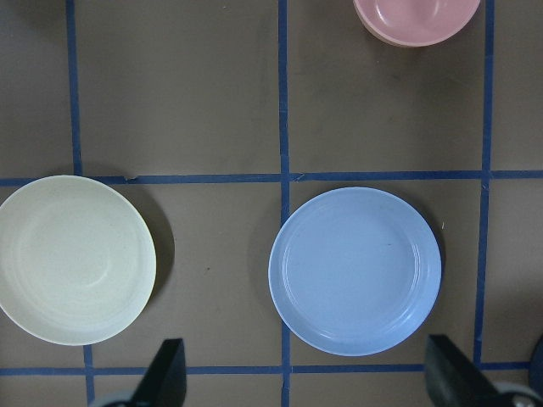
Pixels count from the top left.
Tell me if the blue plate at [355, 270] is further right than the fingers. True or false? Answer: true
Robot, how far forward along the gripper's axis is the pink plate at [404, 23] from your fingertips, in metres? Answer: 0.312
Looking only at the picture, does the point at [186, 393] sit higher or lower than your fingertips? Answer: lower
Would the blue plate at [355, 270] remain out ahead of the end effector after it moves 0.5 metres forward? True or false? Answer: false
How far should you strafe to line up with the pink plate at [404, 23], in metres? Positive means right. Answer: 0.135
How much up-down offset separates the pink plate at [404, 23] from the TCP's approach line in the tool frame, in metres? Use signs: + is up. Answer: 0.228
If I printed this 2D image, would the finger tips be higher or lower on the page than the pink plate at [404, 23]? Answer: lower
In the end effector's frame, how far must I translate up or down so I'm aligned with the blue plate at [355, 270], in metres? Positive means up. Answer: -0.059
